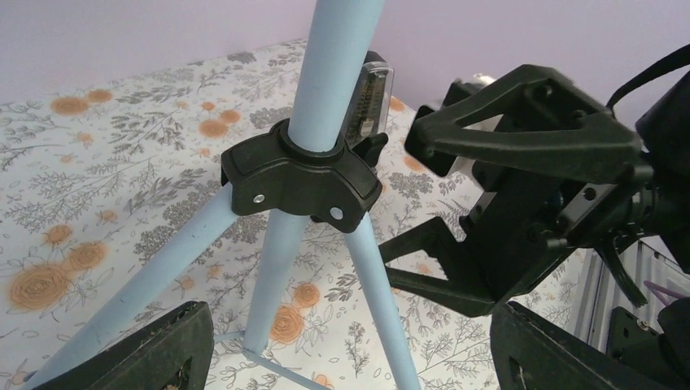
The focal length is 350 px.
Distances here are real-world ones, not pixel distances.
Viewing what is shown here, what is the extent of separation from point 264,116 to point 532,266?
478mm

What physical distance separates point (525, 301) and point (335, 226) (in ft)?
1.40

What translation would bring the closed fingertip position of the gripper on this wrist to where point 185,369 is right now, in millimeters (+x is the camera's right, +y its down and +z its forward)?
(-40, 7, -13)

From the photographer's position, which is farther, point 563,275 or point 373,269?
point 563,275

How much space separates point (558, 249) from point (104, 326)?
0.21 m

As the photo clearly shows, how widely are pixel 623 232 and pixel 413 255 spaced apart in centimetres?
28.6

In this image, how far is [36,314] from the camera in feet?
0.97

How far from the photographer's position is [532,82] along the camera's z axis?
0.518 feet

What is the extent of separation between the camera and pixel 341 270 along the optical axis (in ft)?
1.37

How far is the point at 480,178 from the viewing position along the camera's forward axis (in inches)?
8.21

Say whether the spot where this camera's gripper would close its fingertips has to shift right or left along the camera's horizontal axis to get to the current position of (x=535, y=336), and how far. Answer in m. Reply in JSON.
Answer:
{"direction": "right", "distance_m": 0.038}

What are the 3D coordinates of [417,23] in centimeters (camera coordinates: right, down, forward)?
(14.1, -34.2, 70.1)

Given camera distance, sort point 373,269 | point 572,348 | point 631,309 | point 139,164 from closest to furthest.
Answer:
point 572,348 < point 373,269 < point 139,164 < point 631,309

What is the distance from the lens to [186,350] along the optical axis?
8.1 centimetres

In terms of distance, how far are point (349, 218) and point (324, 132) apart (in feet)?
0.11

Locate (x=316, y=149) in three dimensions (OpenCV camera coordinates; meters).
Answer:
(-0.011, -0.016, 0.128)

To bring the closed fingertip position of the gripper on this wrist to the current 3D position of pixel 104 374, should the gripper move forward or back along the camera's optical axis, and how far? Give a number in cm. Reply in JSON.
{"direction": "back", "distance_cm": 3.7}

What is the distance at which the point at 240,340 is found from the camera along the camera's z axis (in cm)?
33.2

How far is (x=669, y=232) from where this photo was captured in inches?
8.58

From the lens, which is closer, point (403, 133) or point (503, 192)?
point (503, 192)

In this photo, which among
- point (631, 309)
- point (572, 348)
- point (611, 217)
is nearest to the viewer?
point (572, 348)

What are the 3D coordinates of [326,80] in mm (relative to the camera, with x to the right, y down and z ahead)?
(-6, -36, 112)

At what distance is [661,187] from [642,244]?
0.57 metres

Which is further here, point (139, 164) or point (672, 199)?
point (139, 164)

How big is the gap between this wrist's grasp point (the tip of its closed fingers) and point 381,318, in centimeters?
7.0

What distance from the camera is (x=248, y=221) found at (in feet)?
1.39

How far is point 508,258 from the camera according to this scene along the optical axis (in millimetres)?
195
